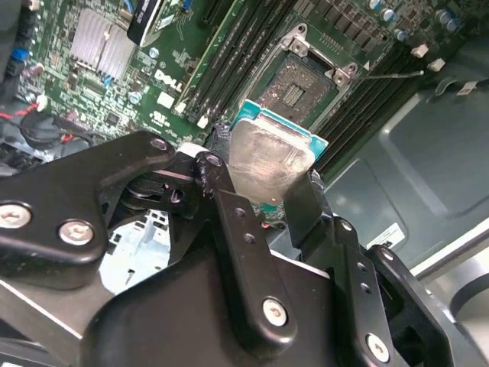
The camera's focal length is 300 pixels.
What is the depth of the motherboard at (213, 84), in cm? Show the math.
Real span ≈ 35.7 cm
Opposite edges: (20, 84), (416, 84)
Apparent span = 416 - 20 = 396 px
Depth = focal length · real span / apparent span = 300 · 35.7 / 396 = 27.0 cm
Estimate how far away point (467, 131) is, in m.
0.213
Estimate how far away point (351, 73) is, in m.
0.261
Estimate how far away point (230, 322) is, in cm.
6.3
